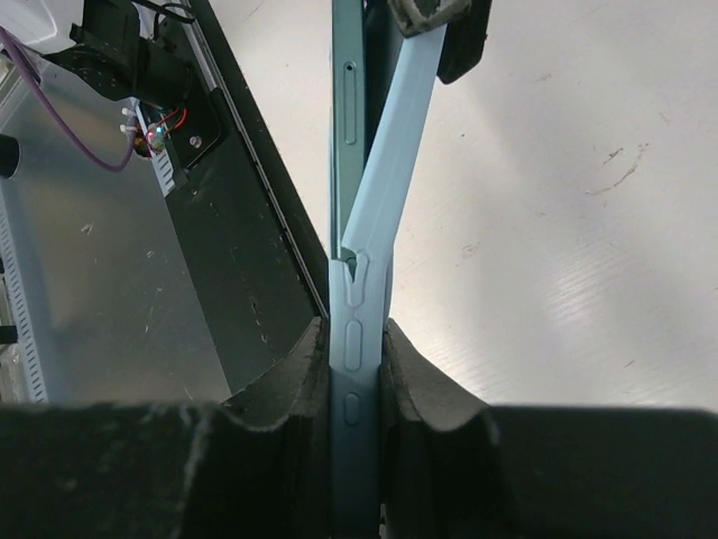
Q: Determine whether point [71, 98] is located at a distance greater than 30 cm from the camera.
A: yes
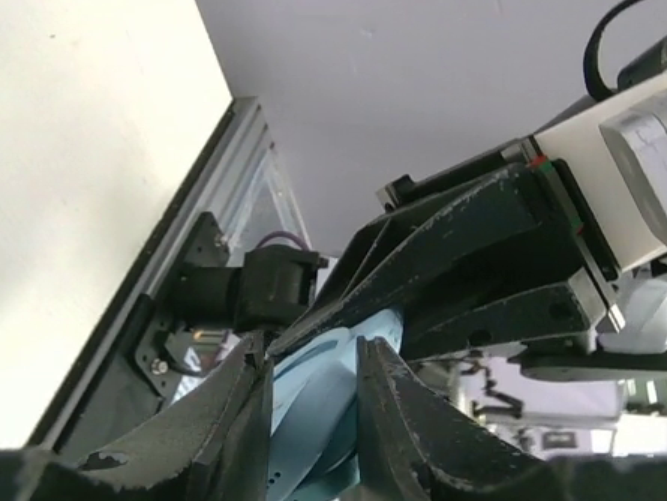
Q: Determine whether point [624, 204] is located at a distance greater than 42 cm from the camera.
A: no
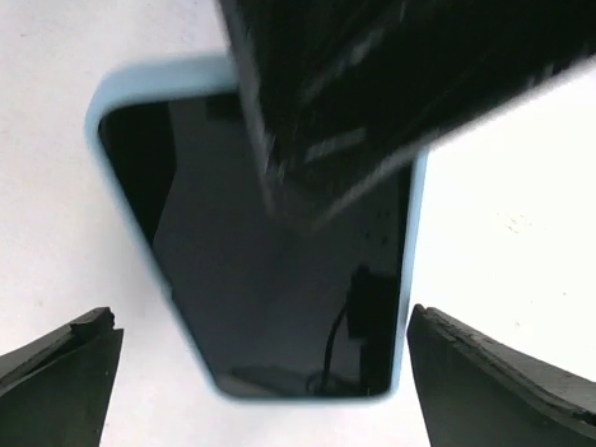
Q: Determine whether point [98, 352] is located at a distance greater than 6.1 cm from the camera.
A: yes
